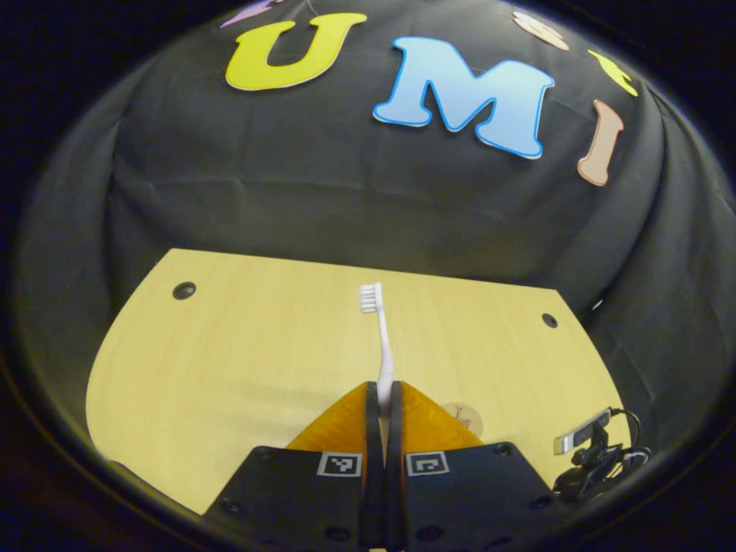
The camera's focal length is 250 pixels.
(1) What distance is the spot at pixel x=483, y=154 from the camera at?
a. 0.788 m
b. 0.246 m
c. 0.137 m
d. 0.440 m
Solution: d. 0.440 m
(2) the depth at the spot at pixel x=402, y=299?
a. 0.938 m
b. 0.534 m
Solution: b. 0.534 m
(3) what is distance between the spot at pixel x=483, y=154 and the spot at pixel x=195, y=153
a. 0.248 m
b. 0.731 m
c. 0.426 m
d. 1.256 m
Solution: b. 0.731 m
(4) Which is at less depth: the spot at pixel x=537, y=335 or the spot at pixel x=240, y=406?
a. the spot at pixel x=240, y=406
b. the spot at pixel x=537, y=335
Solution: a. the spot at pixel x=240, y=406
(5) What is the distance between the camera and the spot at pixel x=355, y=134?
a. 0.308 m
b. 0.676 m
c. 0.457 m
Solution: c. 0.457 m
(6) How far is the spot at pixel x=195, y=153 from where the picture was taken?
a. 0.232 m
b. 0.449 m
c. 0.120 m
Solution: b. 0.449 m
